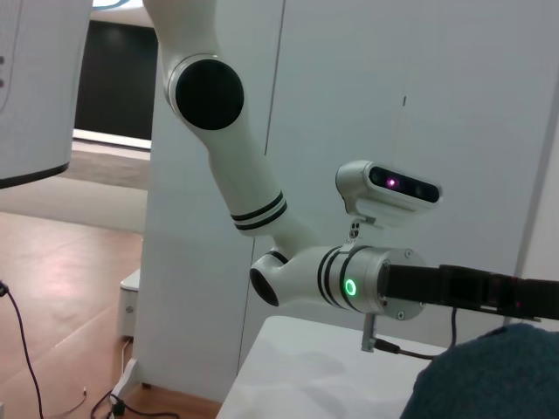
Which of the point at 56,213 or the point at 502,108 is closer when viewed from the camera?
the point at 502,108

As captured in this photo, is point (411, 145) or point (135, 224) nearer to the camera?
point (411, 145)

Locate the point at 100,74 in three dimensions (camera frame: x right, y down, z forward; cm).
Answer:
(-195.6, -145.2, 562.3)

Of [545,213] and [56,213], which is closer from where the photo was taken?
[545,213]

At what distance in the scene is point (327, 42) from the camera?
146.9 cm

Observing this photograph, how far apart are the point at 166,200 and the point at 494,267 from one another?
3.272 ft

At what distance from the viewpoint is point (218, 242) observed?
5.460ft

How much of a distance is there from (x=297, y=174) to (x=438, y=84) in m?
0.458

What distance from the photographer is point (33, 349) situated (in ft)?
6.719

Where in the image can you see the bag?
[499,375]

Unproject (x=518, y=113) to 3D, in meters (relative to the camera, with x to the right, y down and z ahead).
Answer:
(0.602, -0.255, 1.381)

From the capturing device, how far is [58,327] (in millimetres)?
2258

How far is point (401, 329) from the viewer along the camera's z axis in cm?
156.1

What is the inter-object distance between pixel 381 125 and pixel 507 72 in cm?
34.2

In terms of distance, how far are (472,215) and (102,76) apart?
16.532 feet

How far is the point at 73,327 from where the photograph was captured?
2279mm

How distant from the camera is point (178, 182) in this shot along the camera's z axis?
166.1 centimetres

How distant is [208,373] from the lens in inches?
69.64
